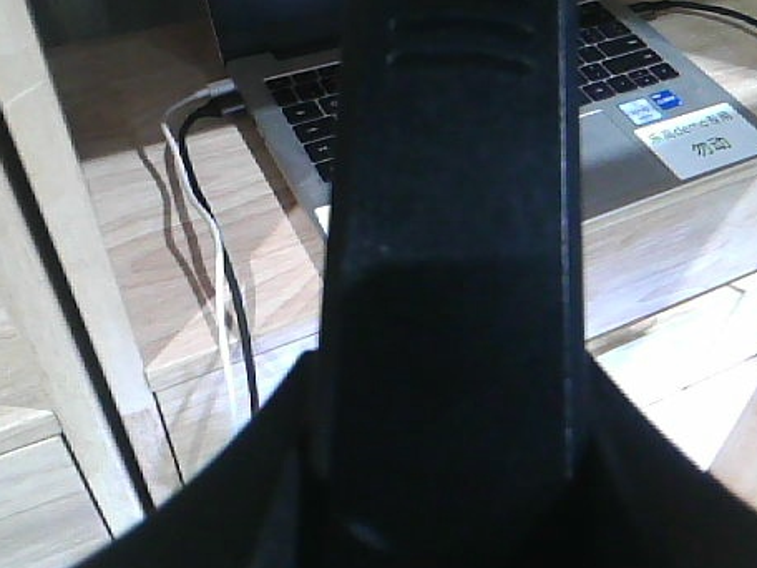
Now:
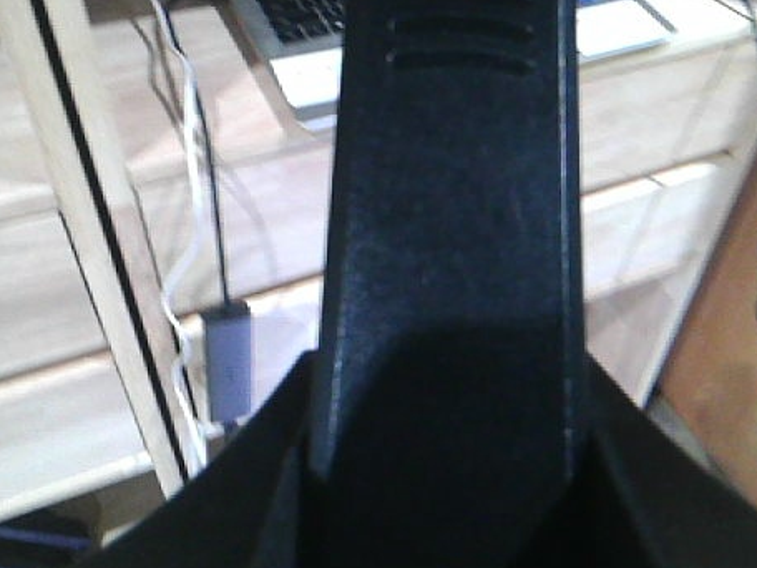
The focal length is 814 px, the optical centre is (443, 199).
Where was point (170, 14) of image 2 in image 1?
[184, 140]
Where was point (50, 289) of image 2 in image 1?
[50, 514]
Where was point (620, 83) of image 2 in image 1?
[713, 199]
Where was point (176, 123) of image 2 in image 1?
[203, 300]
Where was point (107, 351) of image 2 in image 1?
hidden
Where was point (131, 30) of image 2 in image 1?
[139, 165]
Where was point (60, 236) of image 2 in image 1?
[62, 458]
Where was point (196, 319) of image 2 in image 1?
hidden
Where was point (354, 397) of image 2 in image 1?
moved
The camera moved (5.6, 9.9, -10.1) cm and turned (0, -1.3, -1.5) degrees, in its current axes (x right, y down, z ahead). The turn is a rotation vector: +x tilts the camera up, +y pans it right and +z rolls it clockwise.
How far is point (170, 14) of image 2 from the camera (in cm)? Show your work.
In image 1: (184, 140)
Lens distortion: small
Corrected for the turn = (184, 140) rotated by (0, 1.3, 1.5) degrees = (206, 134)
Disparity in y = 134 - 14 = 120 px
Pixels from centre = 134 - 199 = -65 px
Depth = (focal length × move down - pixels from centre × move ahead) / disparity = (814 × 9.9 - (-65) × (-10.1)) / 120 = (8058.6 - 656.5) / 120 = 7402.1 / 120 = 61.7 cm
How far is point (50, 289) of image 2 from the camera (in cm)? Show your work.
In image 1: (50, 514)
Lens distortion: small
Corrected for the turn = (50, 514) rotated by (0, 1.3, 1.5) degrees = (65, 501)
Disparity in y = 501 - 289 = 212 px
Pixels from centre = 501 - 199 = 302 px
Depth = (focal length × move down - pixels from centre × move ahead) / disparity = (814 × 9.9 - 302 × (-10.1)) / 212 = (8058.6 - (-3050.2)) / 212 = 11108.8 / 212 = 52.4 cm
